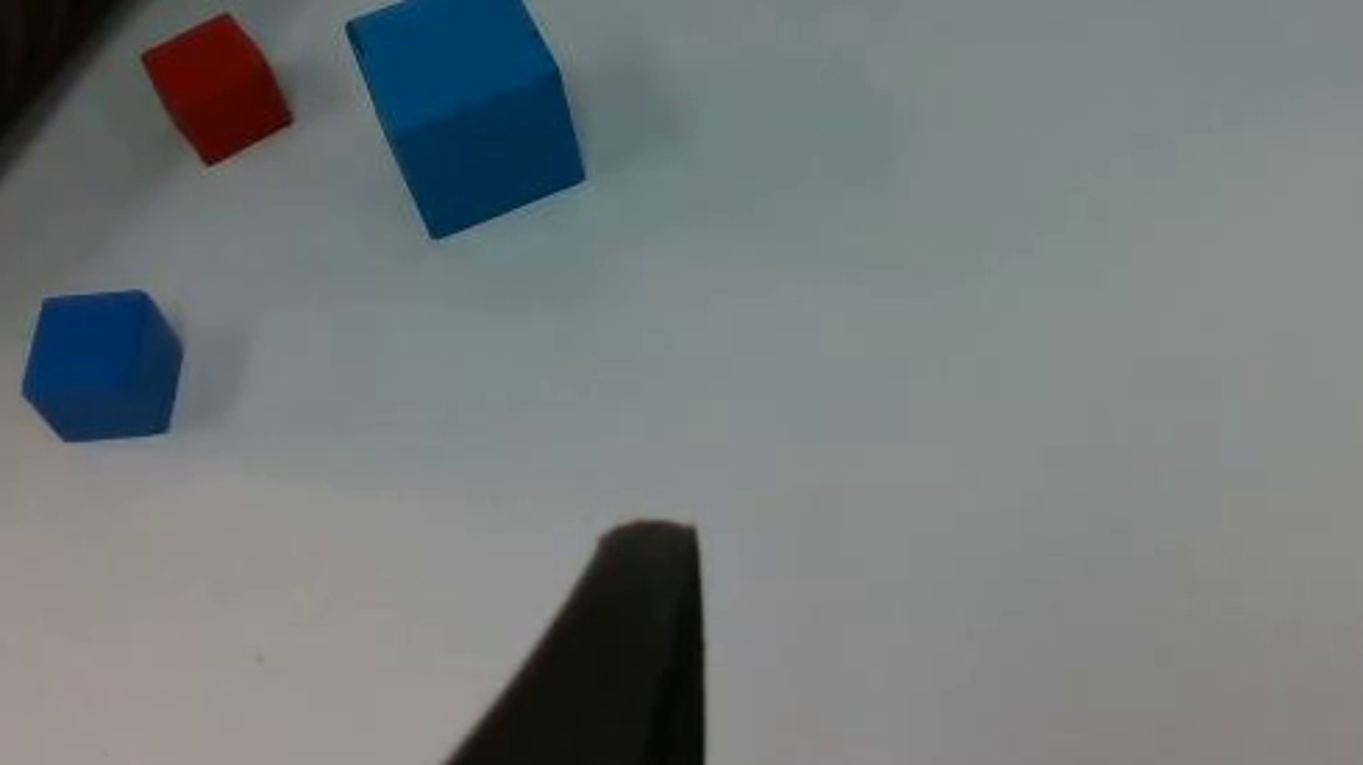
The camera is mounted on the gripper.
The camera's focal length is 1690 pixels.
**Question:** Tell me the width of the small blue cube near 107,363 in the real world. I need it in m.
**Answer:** Approximately 0.040m

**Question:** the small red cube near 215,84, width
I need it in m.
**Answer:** Approximately 0.032m

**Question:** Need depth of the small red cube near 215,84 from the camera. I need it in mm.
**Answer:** Approximately 505mm

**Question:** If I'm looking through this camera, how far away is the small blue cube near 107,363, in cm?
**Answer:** Approximately 44.1cm

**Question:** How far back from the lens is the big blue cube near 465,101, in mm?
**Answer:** Approximately 465mm

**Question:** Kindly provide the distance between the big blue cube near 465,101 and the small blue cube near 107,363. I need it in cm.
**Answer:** Approximately 11.4cm

